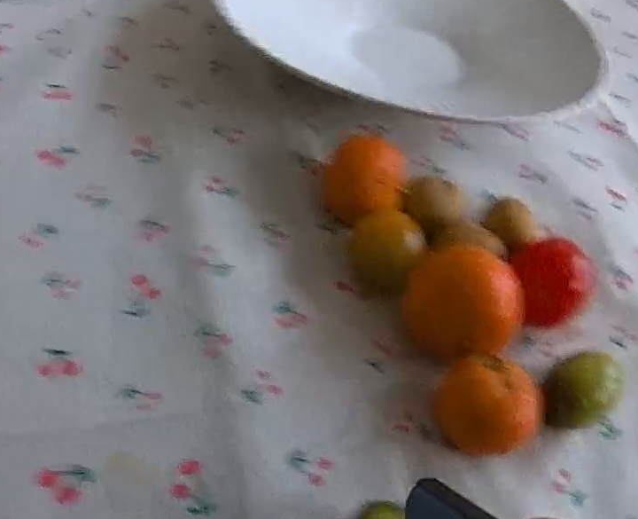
Operator: am i right that the spot at (40,477) is further from camera than the spot at (610,453)
Reply YES or NO.
Robot: NO
Operator: How far would I have to move to get from the spot at (422,135) to the spot at (206,404) in a straight line? Roughly is fine. Use a full sentence.
Robot: The distance of the spot at (422,135) from the spot at (206,404) is about 18 cm.
Operator: In terms of distance to the camera, which is greater: the spot at (422,135) or the spot at (377,505)? Use a full sentence.
Robot: Measured from the camera, the farther of the spot at (422,135) and the spot at (377,505) is the spot at (422,135).
Operator: Give the depth of the spot at (206,404) relative to the camera. Roughly is fine. Use a full sentence.
Robot: The camera is separated from the spot at (206,404) by 21 cm.
Operator: Quick one: depth of the spot at (190,101)? Roughly is fine. Use a full sentence.
Robot: The depth of the spot at (190,101) is 31 cm.
Operator: depth from camera for the spot at (268,208)
Roughly is fine. Use a full sentence.
Robot: From the viewpoint of this photo, the spot at (268,208) is 27 cm away.
